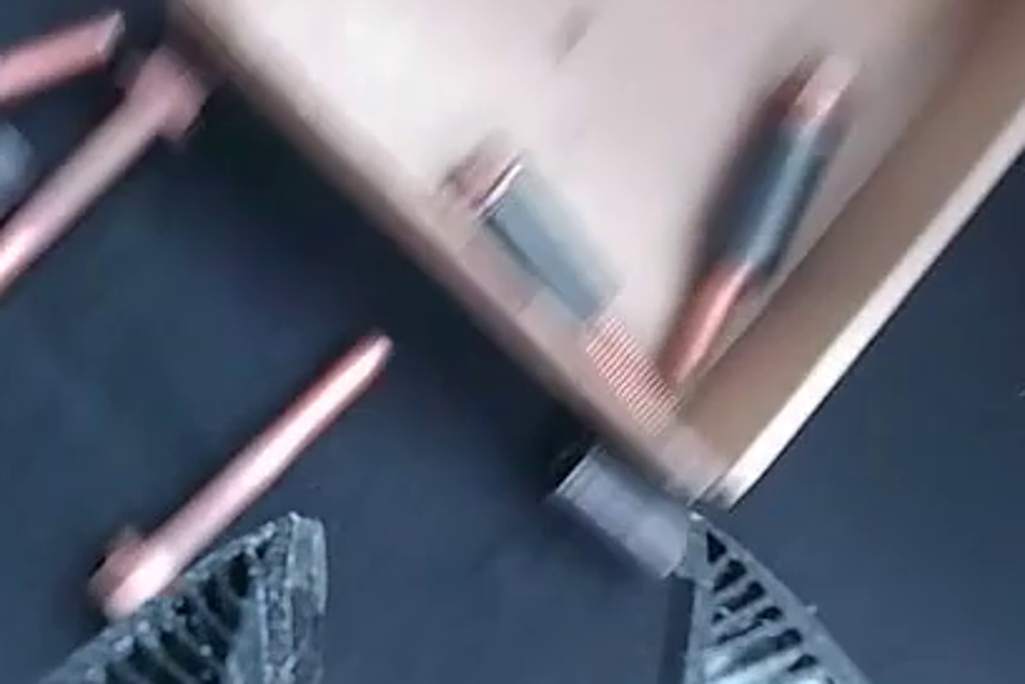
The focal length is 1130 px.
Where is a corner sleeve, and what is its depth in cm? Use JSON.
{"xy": [617, 502], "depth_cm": 25.5}
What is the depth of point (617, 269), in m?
0.26
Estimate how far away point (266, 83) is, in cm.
23.2
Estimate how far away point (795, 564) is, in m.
0.28
